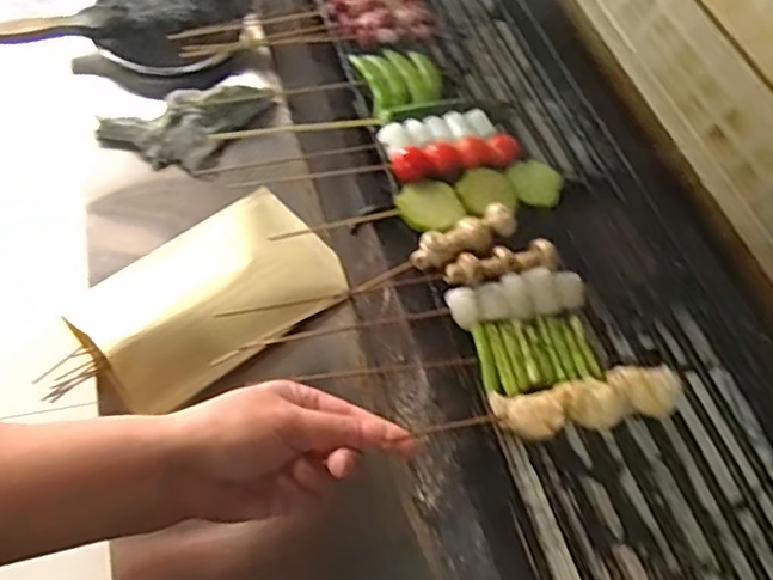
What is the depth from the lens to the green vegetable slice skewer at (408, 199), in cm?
52.6
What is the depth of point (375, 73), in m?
0.58
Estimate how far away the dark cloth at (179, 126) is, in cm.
74.9
